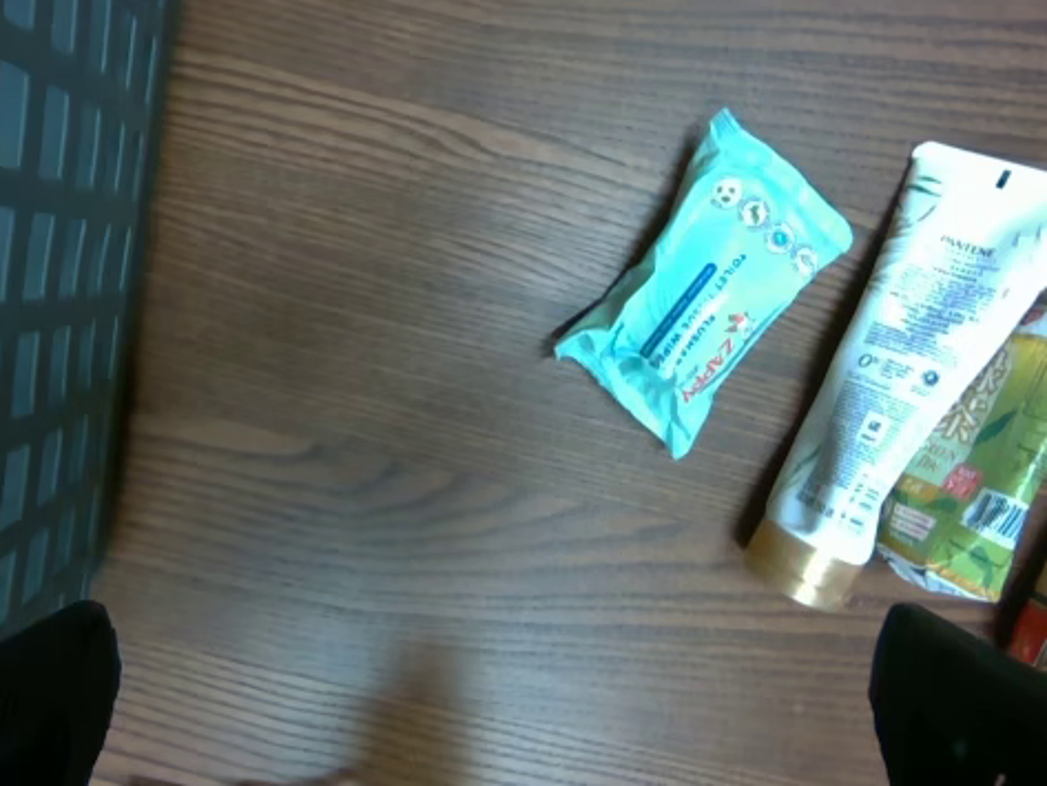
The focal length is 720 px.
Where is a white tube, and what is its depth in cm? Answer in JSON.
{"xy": [994, 220], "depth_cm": 30.5}
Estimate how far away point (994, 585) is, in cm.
30.1
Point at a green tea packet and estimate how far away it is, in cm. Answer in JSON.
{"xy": [970, 483], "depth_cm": 30.7}
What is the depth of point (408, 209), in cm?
33.1
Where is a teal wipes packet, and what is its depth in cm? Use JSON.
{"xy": [753, 235], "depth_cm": 30.5}
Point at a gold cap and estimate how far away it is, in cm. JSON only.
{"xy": [802, 572], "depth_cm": 31.2}
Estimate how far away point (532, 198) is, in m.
0.331
